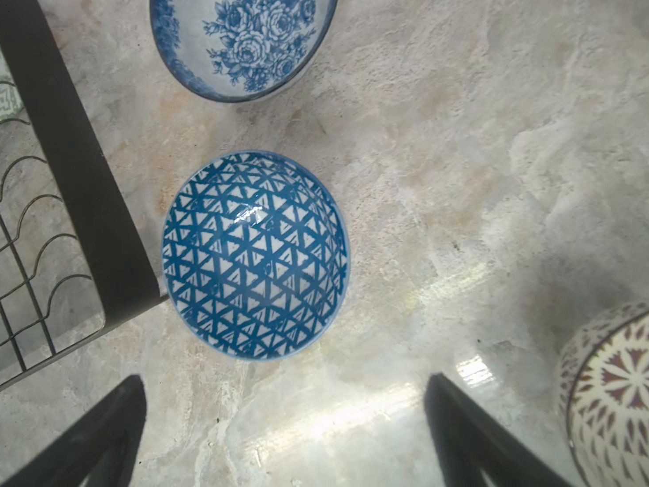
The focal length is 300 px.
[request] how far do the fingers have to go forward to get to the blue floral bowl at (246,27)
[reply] I'd say 19.7 cm.
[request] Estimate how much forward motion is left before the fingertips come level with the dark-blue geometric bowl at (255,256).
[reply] About 12.9 cm.
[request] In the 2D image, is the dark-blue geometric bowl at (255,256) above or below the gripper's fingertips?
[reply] The dark-blue geometric bowl at (255,256) appears above the gripper's fingertips in the 2D image.
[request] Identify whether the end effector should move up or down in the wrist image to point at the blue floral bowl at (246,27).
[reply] Camera frame says up.
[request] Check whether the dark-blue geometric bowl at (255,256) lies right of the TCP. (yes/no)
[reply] no
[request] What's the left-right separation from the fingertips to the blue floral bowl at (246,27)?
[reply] Just about 2.6 cm to the left.
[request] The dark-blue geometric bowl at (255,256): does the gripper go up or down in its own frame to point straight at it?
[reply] It's down.
